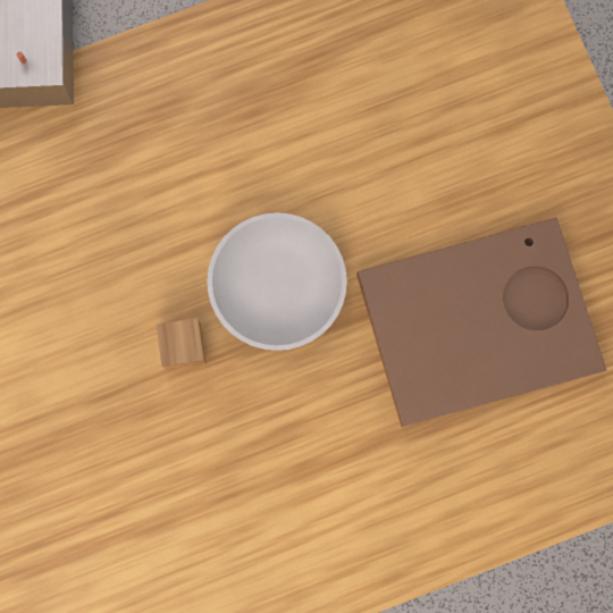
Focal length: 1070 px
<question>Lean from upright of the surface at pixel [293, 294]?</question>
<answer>90°.</answer>
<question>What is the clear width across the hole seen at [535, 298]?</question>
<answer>1.6 inches.</answer>
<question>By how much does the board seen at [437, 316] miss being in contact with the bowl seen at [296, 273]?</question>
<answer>0.5 inches.</answer>
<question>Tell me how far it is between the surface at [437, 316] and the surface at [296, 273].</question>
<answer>3.6 inches.</answer>
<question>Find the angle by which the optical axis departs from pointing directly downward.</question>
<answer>9°.</answer>
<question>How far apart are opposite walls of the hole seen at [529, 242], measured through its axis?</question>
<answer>0.2 inches.</answer>
